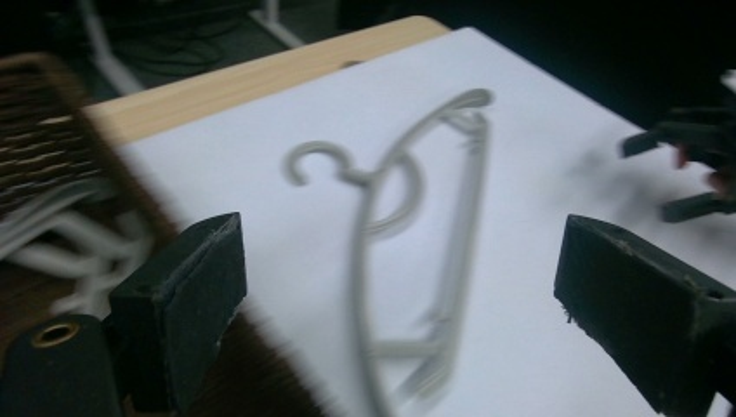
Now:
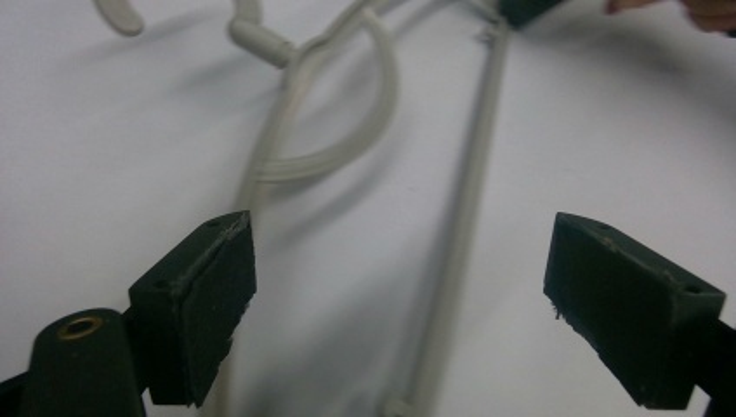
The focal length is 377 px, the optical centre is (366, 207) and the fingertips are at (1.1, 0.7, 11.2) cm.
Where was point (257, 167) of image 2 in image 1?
[361, 227]
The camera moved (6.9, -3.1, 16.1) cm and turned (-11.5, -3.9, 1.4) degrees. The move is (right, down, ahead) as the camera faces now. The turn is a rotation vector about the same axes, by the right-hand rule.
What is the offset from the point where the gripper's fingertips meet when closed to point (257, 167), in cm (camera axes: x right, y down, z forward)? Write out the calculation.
Same point in image 1: (361, 227)
Lens distortion: small
With the camera's turn undone = (361, 227) rotated by (11.5, 3.9, -1.4) degrees = (386, 151)
Disparity in x = 386 − 257 = 129 px
Pixels from centre = 386 − 366 = 20 px
Depth = (focal length × move right − pixels from centre × move ahead) ÷ disparity = (377 × 6.9 − 20 × 16.1) ÷ 129 = (2601.3 − 322) ÷ 129 = 2279.3 ÷ 129 = 17.7 cm
Right of the camera = (x − centre x) × depth ÷ focal length = (257 − 366) × 17.7 ÷ 377 = -5.1 cm
Down from the camera = (y − centre y) × depth ÷ focal length = (167 − 207) × 17.7 ÷ 377 = -1.9 cm
Offset = (right, down, depth) − fingertips = (-5.1, -1.9, 17.7) − (1.1, 0.7, 11.2) = (-6.2, -2.6, 6.5) cm
Between the fingers? no
